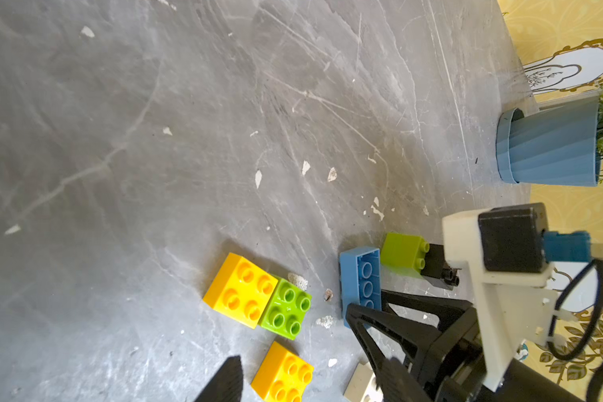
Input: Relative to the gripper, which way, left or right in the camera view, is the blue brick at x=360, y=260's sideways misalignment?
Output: right
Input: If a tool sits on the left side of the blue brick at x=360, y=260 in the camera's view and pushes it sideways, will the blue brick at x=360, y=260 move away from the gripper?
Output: yes
